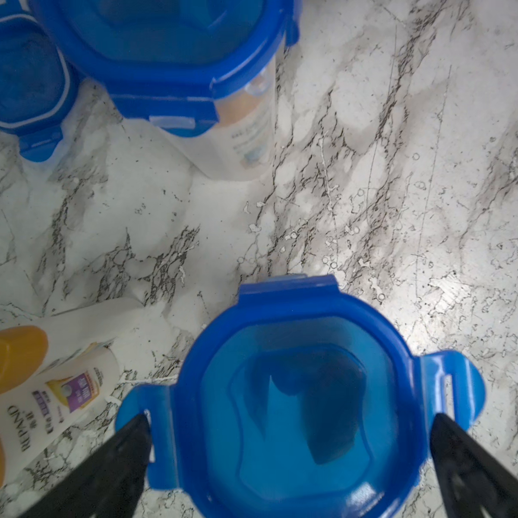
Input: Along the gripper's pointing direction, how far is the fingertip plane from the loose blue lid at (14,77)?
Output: About 7.4 inches.
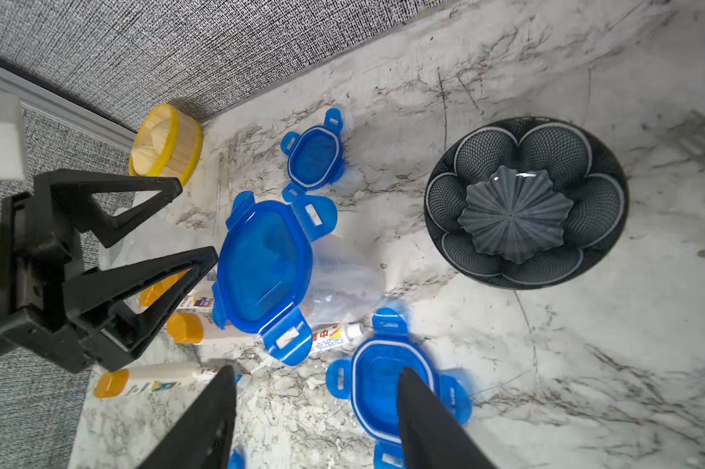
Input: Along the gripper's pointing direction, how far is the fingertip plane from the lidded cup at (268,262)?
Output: About 4.3 inches.
